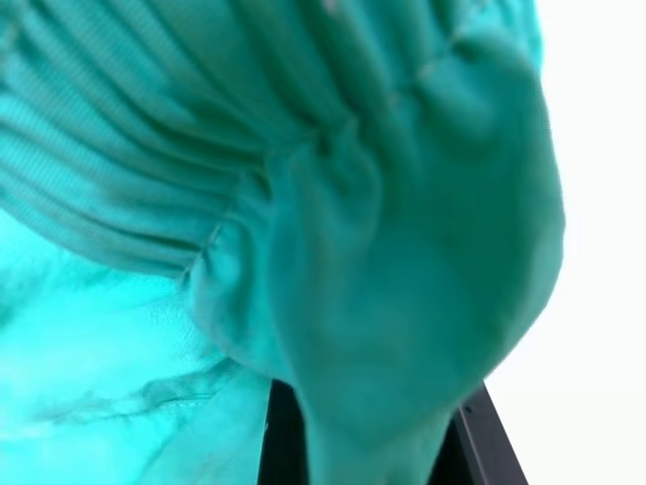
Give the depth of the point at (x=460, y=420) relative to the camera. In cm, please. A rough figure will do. The camera is 7 cm from the point at (x=460, y=420).
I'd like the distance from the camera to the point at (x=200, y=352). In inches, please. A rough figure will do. Close to 4 in.
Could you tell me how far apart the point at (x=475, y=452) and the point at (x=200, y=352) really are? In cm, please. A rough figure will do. It's about 6 cm.
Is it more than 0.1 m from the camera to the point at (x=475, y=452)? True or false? False
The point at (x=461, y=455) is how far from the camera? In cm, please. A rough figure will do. The point at (x=461, y=455) sits about 7 cm away.
